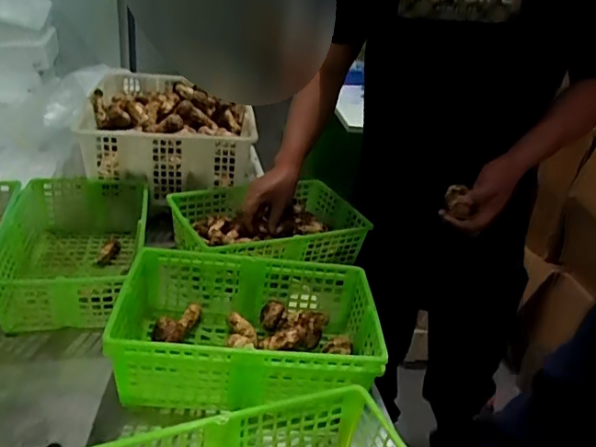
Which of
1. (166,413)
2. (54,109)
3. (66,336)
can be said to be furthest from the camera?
(54,109)

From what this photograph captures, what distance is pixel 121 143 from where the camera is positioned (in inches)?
38.09

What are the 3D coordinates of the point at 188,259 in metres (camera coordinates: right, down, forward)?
(-0.161, 0.053, 0.782)

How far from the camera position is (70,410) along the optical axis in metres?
0.672

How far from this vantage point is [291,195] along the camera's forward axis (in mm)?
1035

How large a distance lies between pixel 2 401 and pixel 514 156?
76.6 cm

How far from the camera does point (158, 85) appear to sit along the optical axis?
1.288 meters

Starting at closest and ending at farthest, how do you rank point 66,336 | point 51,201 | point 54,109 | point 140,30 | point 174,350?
point 174,350 < point 66,336 < point 51,201 < point 54,109 < point 140,30

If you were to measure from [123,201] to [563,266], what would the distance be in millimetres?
1263

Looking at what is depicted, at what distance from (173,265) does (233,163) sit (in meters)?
0.291

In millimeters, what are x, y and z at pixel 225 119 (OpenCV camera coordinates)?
(-155, -224, 1143)

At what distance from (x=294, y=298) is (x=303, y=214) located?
0.251 metres

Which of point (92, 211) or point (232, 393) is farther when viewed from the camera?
point (92, 211)

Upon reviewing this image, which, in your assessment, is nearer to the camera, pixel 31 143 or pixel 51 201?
pixel 51 201

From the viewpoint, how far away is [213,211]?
3.271 ft

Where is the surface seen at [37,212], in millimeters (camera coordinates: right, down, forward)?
(-474, -21, 969)

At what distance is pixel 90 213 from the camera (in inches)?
39.59

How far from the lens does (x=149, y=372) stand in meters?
0.637

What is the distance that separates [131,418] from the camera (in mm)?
667

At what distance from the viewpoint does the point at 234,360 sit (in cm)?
62.3

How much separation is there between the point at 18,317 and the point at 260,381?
37.8 centimetres

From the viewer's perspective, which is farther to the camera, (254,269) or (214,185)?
(214,185)

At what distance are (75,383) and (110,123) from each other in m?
0.547
